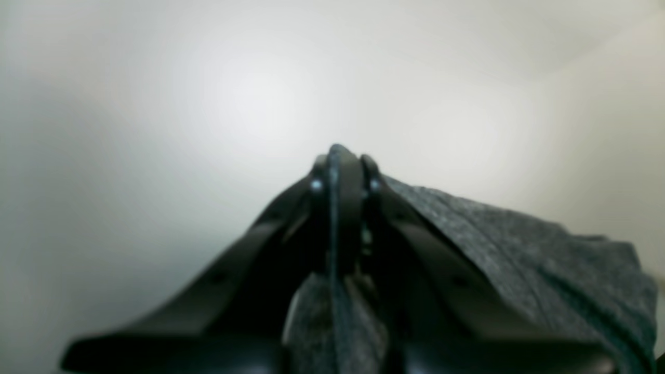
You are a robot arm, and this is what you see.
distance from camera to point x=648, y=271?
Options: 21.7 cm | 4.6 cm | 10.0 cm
21.7 cm
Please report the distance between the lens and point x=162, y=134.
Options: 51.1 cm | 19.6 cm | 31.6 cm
19.6 cm
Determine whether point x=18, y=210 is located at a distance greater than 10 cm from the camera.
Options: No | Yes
Yes
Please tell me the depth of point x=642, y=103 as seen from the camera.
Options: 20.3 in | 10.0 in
10.0 in
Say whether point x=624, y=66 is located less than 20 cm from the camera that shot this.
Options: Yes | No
No
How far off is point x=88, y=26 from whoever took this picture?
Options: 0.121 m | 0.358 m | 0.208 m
0.208 m
